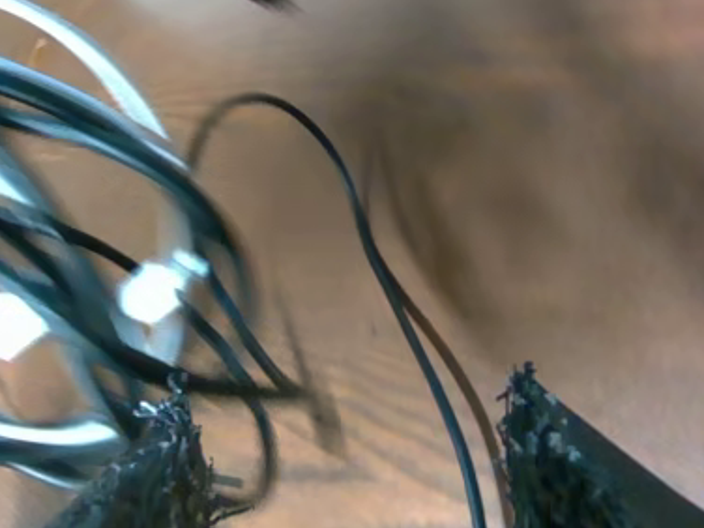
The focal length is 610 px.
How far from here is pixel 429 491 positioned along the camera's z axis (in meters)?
0.24

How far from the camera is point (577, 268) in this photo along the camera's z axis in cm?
22.5

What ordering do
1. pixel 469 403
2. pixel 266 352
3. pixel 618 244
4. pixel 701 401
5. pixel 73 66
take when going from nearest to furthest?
pixel 701 401 → pixel 618 244 → pixel 469 403 → pixel 266 352 → pixel 73 66

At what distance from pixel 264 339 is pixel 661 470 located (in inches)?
7.90

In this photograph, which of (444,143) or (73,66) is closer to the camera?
(444,143)

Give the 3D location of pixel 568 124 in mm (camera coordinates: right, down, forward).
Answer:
(87, -57, 245)

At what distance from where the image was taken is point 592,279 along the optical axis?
22.0 cm

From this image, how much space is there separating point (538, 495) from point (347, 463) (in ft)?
0.68

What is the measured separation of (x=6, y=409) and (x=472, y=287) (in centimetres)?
47.4

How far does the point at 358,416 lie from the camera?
272 mm

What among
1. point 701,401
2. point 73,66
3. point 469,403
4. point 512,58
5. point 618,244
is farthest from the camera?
point 73,66

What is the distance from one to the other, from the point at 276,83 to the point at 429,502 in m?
0.28

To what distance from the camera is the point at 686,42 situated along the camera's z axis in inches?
8.76

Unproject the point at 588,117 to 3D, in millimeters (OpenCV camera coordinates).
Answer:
(94, -58, 240)

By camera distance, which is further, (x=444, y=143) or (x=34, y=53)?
(x=34, y=53)

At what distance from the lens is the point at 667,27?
9.00 inches

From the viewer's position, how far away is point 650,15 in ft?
0.77

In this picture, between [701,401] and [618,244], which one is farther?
[618,244]

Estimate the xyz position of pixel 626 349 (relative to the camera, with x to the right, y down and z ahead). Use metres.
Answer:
(0.091, 0.028, 0.206)

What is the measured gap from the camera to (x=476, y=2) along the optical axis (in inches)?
11.83

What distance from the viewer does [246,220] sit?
1.233ft

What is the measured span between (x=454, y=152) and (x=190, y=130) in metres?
0.26

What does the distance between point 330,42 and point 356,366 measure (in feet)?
0.69
